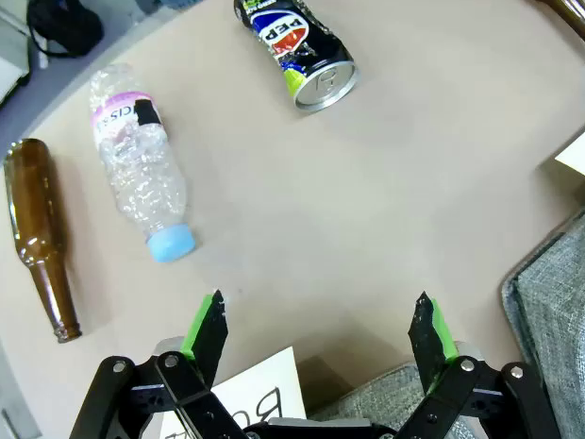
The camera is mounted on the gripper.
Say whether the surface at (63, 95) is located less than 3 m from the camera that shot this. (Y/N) Y
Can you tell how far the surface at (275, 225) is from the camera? 0.249 m
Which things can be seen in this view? A can, a clear plastic bottle, brown glass bottles, grey fabric items, white paper or card with writing, a black bag and a gripper.
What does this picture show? A robot gripper is held over a pale tabletop with a drink can, a crumpled plastic bottle, a brown glass bottle and some grey fabric items around it.
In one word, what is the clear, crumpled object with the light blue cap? Bottle
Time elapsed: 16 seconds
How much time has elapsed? 16 seconds have elapsed.
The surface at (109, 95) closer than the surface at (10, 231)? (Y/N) Y
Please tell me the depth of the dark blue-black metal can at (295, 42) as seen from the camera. 0.212 m
